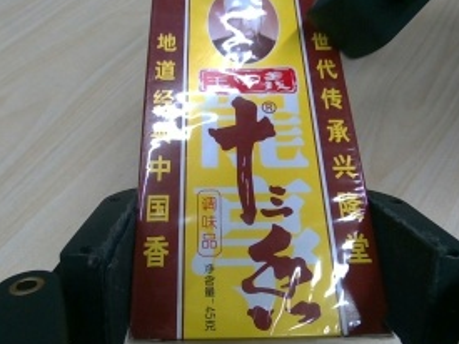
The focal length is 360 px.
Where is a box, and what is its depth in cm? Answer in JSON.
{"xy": [256, 263], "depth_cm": 7.5}
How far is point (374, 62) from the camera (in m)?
0.21
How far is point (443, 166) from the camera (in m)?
0.17
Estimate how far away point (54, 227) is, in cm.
16.1
